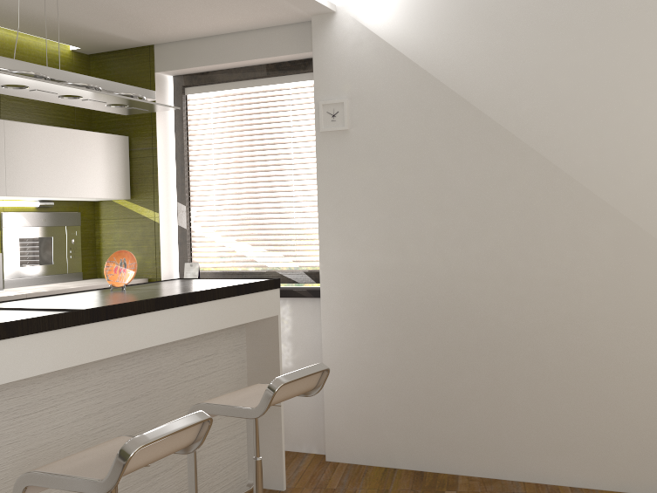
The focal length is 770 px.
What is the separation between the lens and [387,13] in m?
4.39

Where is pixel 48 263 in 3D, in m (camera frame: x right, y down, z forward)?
(-1.82, 0.11, 5.10)

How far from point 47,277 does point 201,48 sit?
1.80 metres

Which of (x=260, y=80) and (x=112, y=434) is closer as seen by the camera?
(x=112, y=434)

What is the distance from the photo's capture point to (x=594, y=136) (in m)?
3.94

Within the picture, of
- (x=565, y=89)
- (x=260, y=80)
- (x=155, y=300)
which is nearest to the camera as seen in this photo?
(x=155, y=300)

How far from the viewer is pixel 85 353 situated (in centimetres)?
285

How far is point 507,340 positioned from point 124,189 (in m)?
2.75

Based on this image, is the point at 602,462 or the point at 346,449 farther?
the point at 346,449

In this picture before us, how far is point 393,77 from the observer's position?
14.4 feet

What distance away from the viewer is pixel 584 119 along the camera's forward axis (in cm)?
396

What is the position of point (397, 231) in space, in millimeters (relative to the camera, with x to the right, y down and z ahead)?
(395, -86, 4420)

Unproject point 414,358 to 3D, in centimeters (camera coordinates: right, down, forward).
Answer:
(49, 63, 441)

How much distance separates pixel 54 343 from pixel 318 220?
2.48 meters

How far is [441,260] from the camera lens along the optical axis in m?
4.32

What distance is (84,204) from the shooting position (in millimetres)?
5409

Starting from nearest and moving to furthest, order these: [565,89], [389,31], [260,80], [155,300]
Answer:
[155,300] < [565,89] < [389,31] < [260,80]

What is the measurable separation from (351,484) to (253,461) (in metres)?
1.26

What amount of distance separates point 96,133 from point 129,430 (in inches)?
92.5

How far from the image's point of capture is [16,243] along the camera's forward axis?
15.9 feet

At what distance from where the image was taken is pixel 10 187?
442 centimetres

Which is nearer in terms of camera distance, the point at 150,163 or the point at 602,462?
the point at 602,462

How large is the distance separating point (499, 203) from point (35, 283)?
295cm
